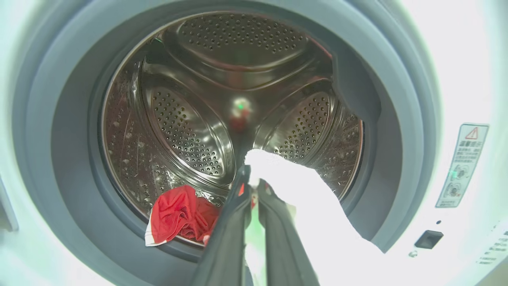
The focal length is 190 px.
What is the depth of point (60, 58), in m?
0.102
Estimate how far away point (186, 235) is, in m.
0.268
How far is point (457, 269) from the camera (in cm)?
16.9
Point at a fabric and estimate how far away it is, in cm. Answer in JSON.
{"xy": [184, 215], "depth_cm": 27.6}
